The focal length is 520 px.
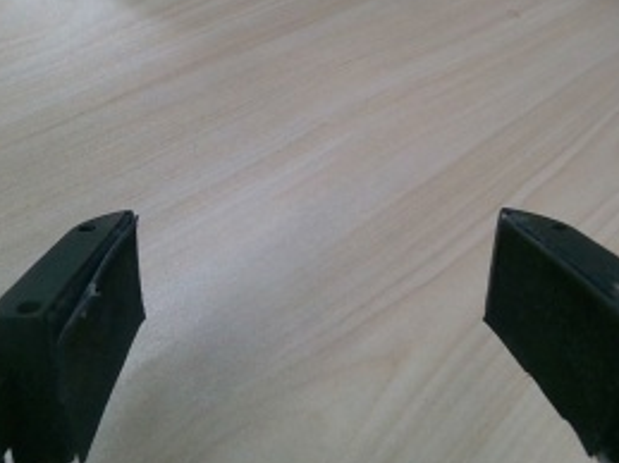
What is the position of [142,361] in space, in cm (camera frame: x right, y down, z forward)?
(-4.4, 3.4, 13.4)

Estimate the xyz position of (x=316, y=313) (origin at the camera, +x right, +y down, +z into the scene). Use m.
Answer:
(0.002, 0.024, 0.153)

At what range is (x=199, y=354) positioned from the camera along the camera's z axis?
0.456 feet

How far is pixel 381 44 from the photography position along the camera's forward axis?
0.21 meters

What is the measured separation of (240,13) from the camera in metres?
0.20

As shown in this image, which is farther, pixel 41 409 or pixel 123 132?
pixel 123 132

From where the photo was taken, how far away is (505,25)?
24.2cm

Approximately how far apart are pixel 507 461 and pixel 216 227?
0.342 feet

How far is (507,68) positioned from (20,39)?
19.5 centimetres

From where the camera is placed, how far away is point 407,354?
155 mm

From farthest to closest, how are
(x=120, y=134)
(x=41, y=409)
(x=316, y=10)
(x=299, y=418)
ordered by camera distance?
(x=316, y=10) > (x=120, y=134) > (x=299, y=418) > (x=41, y=409)

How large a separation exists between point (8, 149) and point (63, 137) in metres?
0.02

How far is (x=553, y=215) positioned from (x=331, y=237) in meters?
0.09

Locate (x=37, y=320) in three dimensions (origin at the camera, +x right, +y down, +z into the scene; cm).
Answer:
(-3.4, 1.1, 6.2)

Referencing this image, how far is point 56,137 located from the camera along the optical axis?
15.7 centimetres

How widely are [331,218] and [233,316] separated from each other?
0.05m

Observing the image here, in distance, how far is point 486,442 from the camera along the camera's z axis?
5.85 inches

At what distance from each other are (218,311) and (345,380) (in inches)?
1.57

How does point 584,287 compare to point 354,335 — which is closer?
point 584,287

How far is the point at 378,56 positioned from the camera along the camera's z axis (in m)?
0.21

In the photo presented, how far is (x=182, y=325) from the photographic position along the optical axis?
14.1 cm

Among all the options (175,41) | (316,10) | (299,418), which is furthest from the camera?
(316,10)
